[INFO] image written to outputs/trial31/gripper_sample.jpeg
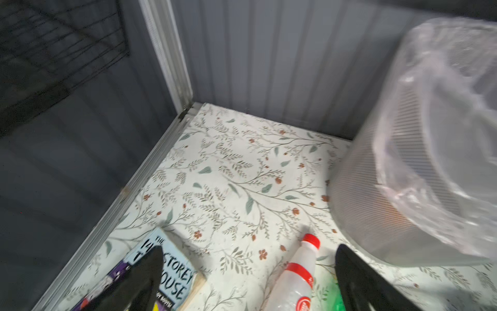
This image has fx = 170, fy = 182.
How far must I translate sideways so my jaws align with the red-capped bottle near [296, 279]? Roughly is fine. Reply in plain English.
My estimate is 7 centimeters right.

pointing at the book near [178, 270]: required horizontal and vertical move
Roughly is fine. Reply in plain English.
Correction is 11 centimeters left and 19 centimeters down.

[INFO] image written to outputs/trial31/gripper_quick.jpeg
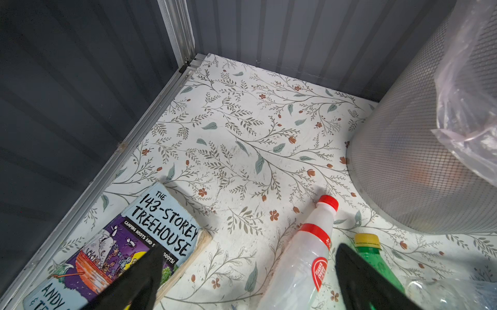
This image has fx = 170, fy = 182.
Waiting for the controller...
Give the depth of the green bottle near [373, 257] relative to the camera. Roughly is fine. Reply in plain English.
Looks like 23 centimeters.

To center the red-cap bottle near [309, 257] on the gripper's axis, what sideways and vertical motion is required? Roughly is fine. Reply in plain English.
Jog 8 centimeters right and 12 centimeters down.

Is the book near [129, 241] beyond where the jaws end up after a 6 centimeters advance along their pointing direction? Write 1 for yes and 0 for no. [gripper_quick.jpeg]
1

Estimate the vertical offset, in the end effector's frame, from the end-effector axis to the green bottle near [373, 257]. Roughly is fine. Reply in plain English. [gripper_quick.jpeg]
You need 13 centimeters down.

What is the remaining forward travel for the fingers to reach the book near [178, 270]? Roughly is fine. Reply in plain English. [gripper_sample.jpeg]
I'd say 11 centimeters.

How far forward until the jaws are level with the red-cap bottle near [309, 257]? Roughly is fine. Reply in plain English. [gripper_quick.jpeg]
8 centimeters from the fingertips.

